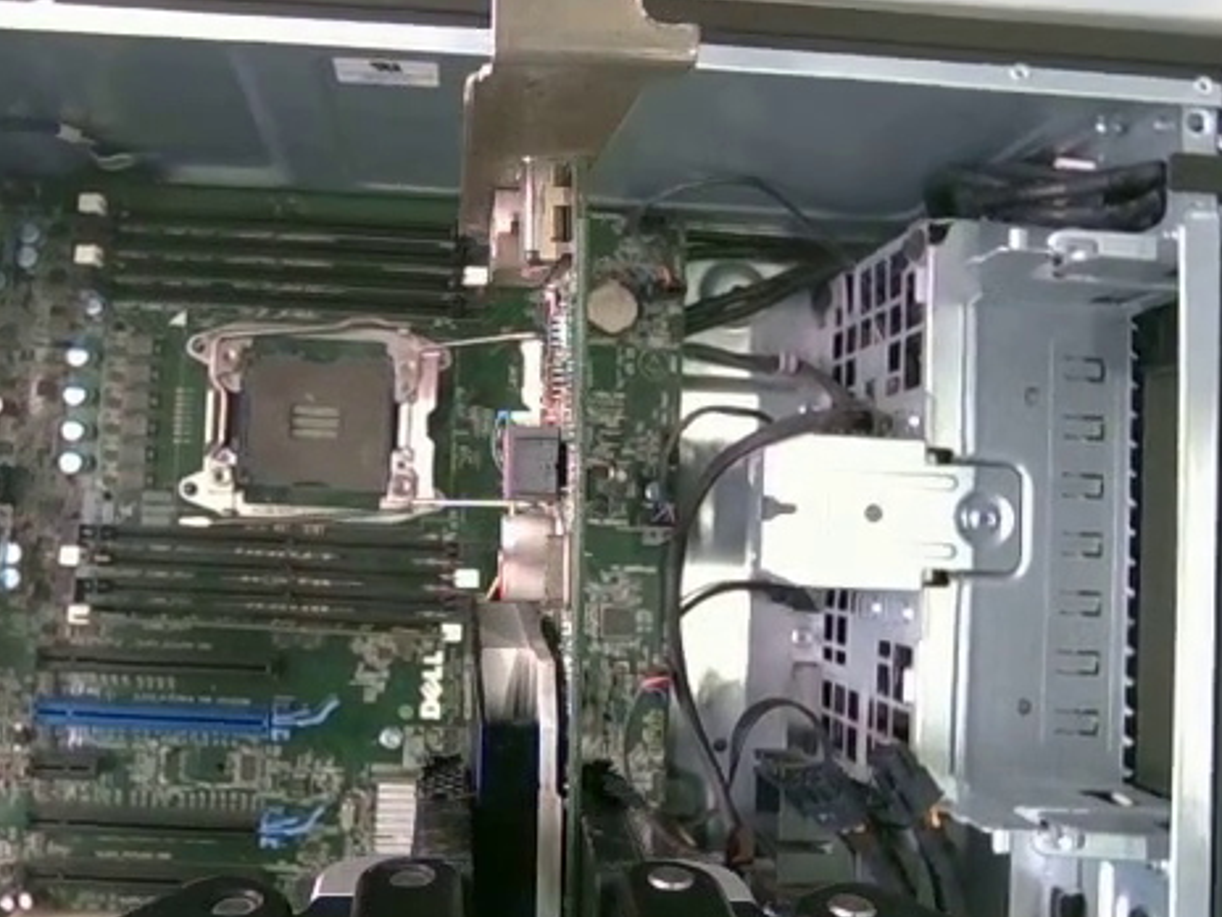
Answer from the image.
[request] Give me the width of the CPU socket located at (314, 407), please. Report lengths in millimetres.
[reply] 86 millimetres
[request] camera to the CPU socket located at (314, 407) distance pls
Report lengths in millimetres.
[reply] 405 millimetres
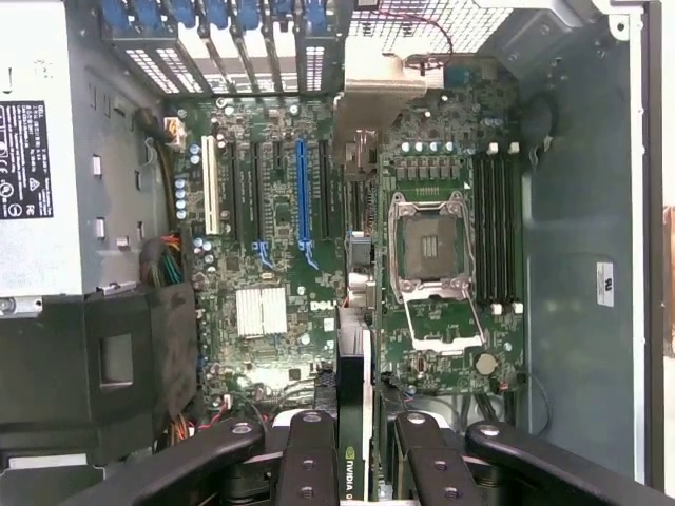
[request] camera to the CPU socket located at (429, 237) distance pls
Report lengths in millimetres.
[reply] 388 millimetres
